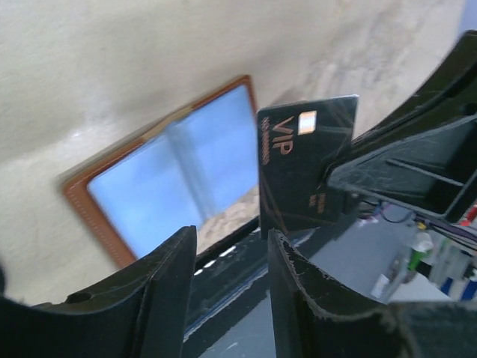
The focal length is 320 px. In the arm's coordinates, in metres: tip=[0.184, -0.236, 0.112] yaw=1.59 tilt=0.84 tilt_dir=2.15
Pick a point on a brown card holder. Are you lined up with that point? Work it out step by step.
Brown card holder: at (79, 197)
Spot straight below the gripper: (133, 172)
Error right in the image ~ -0.034 m
Error up in the image ~ -0.007 m
Image right, in the arm's axes = (cos(yaw), sin(yaw)) = (cos(1.59), sin(1.59)) = (-0.019, 1.000)
Image up, in the arm's axes = (-sin(yaw), cos(yaw)) = (-1.000, -0.019)
Move = error right * image right + error up * image up = -0.034 * (-0.019, 1.000) + (-0.007) * (-1.000, -0.019) = (0.008, -0.034) m
Goal = tip + move = (0.184, -0.236) + (0.008, -0.034) = (0.192, -0.270) m
Length of the move = sqrt(0.008**2 + (-0.034)**2) = 0.035 m
Lined up (within 0.02 m)? 0.035 >= 0.02, so no
